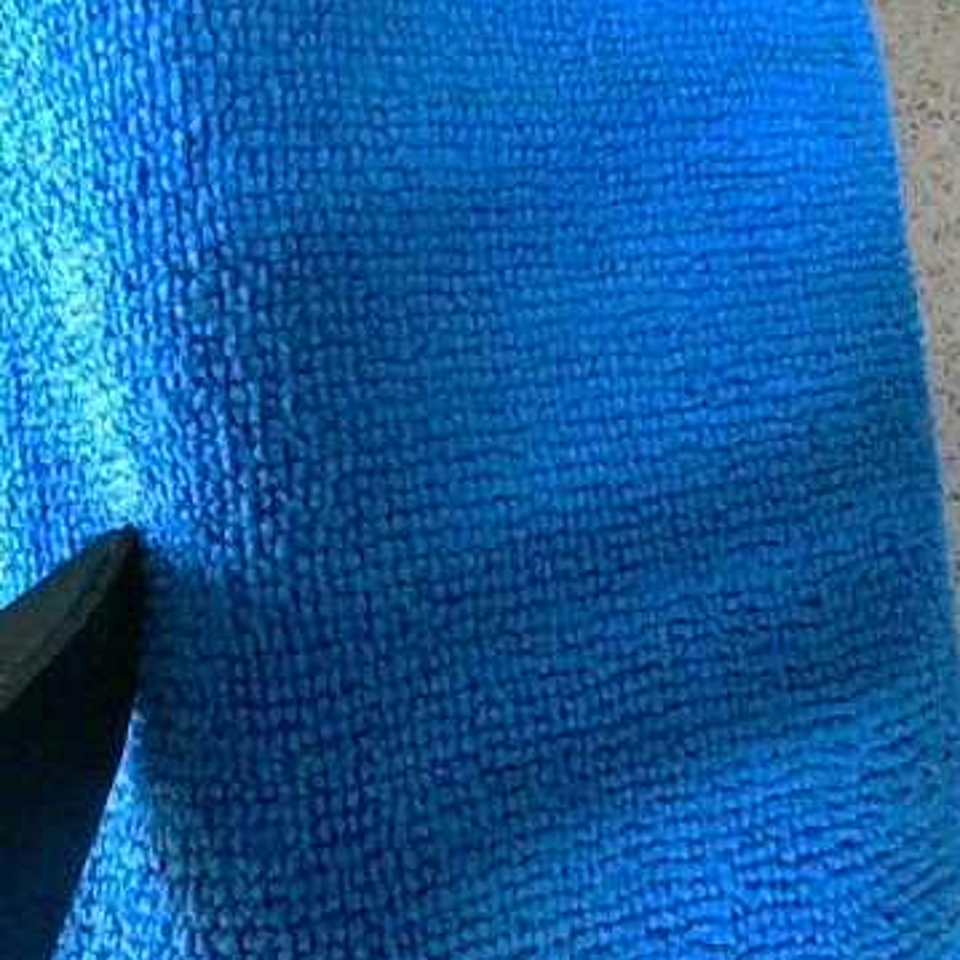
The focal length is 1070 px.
Sighting down the gripper, is the blue fluffy towel at (437, 268) within 10 millimetres of that line? Answer yes or no.
=> no
From the fingertips, how far forward (along the gripper axis) is the blue fluffy towel at (437, 268)?
=> 15 millimetres
